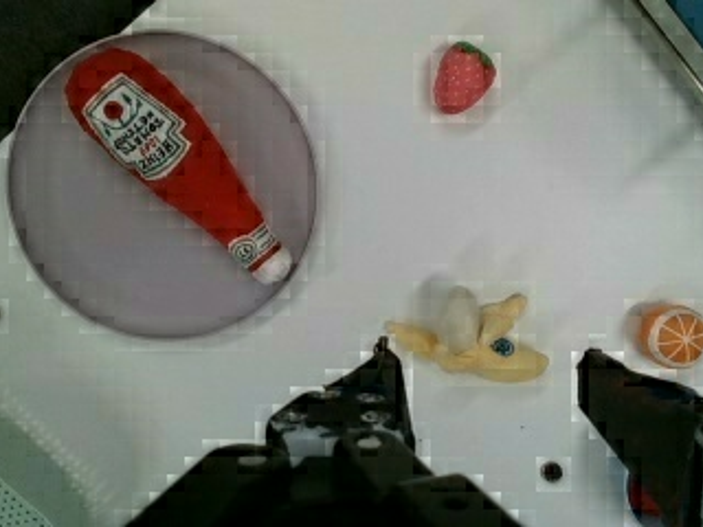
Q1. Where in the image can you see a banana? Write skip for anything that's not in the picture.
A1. x=466, y=341

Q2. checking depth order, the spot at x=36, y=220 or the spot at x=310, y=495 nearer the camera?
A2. the spot at x=310, y=495

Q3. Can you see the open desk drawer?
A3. no

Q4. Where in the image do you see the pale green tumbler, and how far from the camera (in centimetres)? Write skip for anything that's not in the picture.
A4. skip

